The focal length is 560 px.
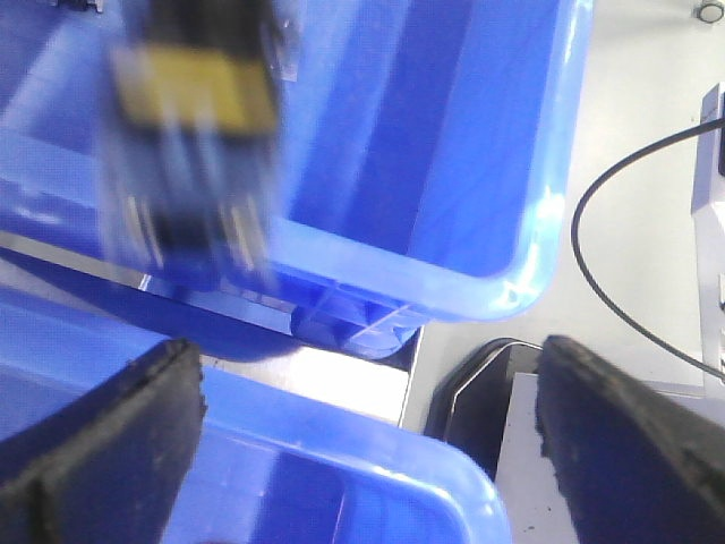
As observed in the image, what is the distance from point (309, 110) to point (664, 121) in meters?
1.356

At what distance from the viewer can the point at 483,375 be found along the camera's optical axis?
109.7cm

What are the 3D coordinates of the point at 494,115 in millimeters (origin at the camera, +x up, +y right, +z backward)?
(71, 69, -295)

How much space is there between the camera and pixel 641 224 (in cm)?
134.4

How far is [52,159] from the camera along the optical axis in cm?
18.5

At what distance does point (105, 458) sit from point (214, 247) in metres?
0.122

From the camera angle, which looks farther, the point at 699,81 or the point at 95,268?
the point at 699,81

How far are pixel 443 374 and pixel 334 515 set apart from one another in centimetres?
88.9

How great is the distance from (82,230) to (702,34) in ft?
5.998

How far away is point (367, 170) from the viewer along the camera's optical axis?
0.394m

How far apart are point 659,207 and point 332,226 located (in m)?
1.236

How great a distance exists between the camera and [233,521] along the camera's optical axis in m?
0.313

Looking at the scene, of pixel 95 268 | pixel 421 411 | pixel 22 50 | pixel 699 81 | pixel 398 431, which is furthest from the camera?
pixel 699 81

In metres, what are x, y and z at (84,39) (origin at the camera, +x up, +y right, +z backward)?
(0.144, -0.191, -0.387)

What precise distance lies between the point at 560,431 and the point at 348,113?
33.5 cm

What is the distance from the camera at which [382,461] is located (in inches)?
6.87

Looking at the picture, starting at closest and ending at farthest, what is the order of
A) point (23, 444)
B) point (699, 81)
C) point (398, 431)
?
1. point (23, 444)
2. point (398, 431)
3. point (699, 81)

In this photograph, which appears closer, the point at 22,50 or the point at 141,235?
the point at 141,235

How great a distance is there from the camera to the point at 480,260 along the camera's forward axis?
0.240 meters

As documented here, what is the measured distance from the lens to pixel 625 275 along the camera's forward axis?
1.300m

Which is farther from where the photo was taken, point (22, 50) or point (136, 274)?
point (22, 50)

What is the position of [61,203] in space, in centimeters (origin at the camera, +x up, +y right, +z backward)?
(1.5, -10.2, -19.0)

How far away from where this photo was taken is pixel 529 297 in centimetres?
20.6
